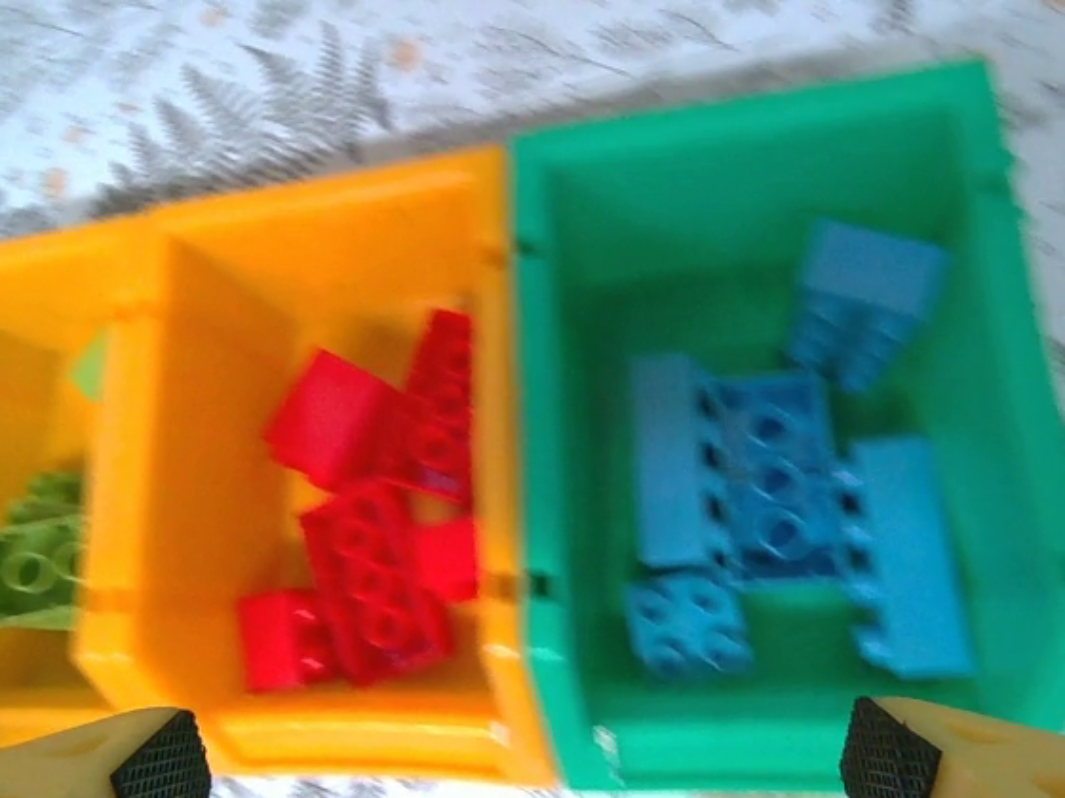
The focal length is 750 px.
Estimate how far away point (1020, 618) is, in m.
0.166
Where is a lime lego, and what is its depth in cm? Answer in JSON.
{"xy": [35, 559], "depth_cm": 25.4}
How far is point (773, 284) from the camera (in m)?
0.256
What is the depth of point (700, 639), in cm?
21.7
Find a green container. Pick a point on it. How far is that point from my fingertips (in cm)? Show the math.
Where the fingertips would meet: pixel (524, 738), depth ≈ 9.3 cm
Green container: pixel (738, 171), depth ≈ 20.6 cm
Ahead = object depth - fingertip depth = 20.6 - 9.3 = 11.3 cm
Right of the fingertips ≈ 6.1 cm
Down from the fingertips ≈ -11.5 cm
Distance = √(ahead² + right² + down²) = √(11.3² + 6.1² + (-11.5)²) = 17.2 cm
